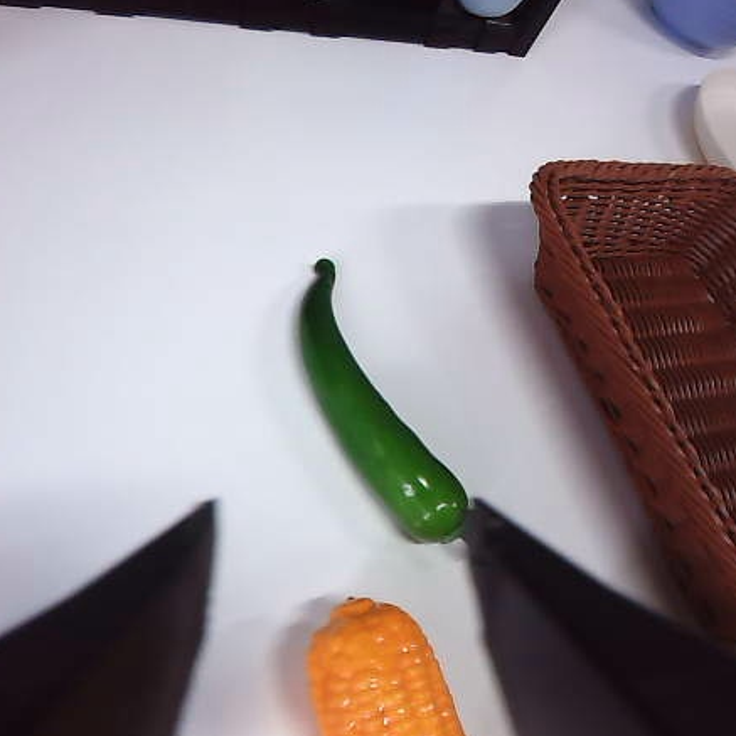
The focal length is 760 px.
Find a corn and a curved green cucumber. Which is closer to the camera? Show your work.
Corn: at (384, 689), depth ≈ 25.7 cm
Curved green cucumber: at (368, 415), depth ≈ 34.7 cm
Comparison: 25.7 < 34.7
Closer: corn
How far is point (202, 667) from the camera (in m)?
0.295
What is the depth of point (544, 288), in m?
0.450
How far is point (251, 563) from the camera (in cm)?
32.3
